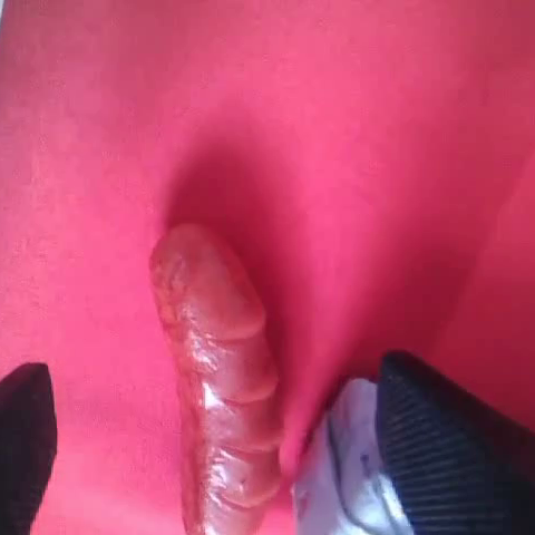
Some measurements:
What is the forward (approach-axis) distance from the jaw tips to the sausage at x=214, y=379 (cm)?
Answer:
About 1.7 centimeters.
